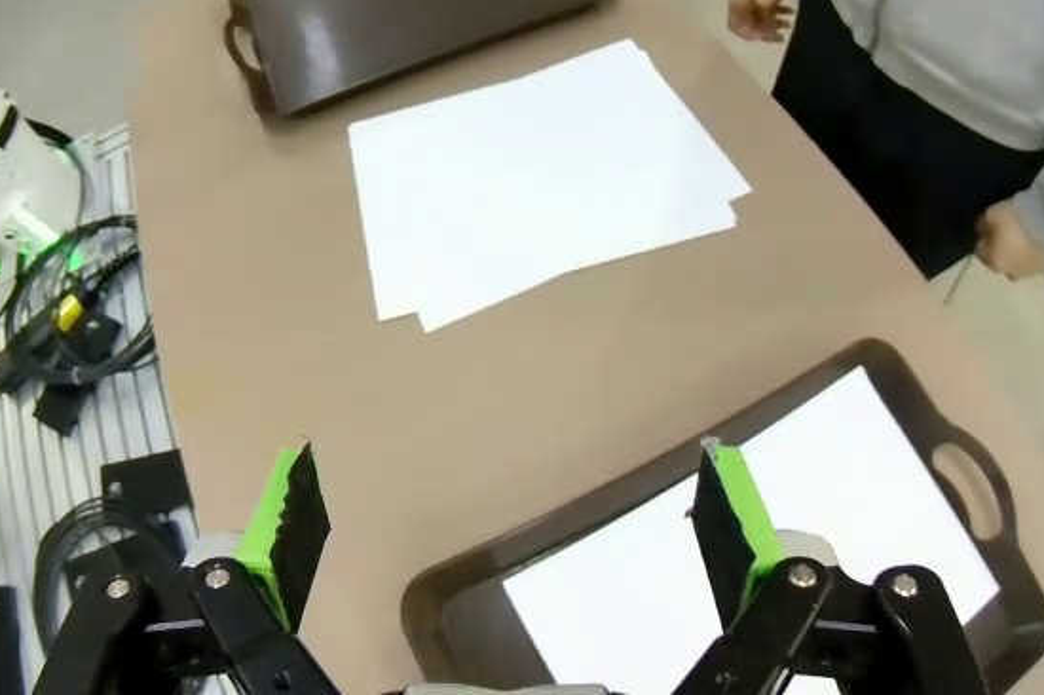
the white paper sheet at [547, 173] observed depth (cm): 58.6
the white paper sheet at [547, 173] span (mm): 315
